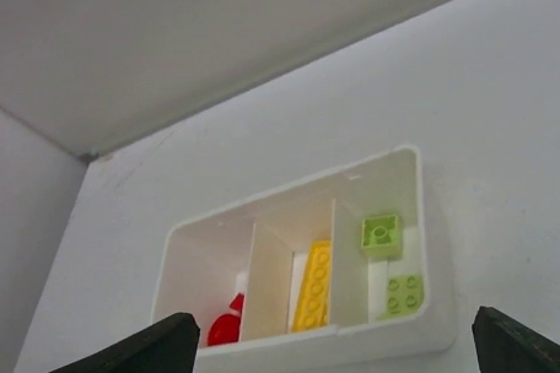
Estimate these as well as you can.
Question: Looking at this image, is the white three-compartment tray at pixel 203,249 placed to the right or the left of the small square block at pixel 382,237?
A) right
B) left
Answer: B

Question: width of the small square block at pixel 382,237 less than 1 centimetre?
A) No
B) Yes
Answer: A

